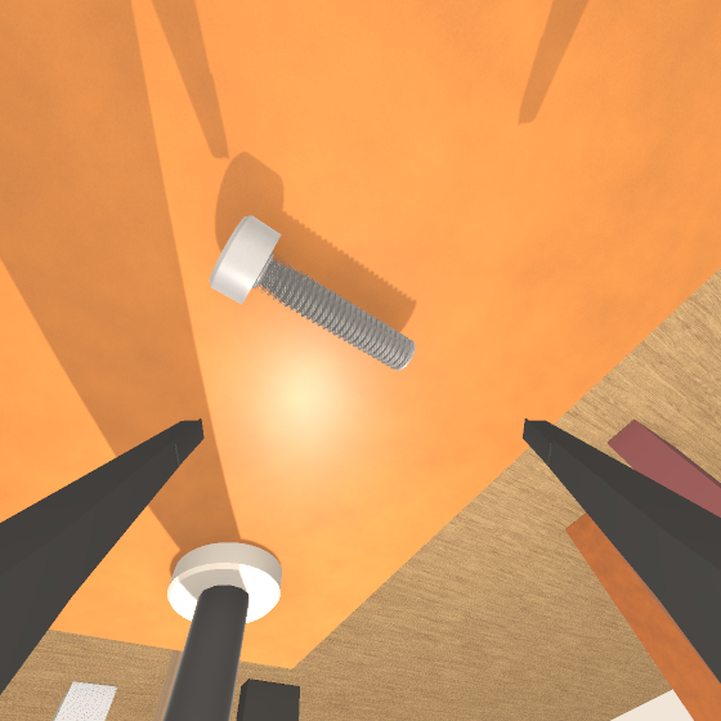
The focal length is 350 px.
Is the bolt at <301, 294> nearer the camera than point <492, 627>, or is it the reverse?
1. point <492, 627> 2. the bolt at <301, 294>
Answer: 2
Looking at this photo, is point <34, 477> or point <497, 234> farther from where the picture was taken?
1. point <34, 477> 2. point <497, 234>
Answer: 1
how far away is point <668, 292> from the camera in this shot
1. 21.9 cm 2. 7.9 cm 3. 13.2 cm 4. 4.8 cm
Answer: 1
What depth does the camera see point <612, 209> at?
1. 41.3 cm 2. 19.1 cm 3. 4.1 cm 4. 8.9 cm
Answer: 2
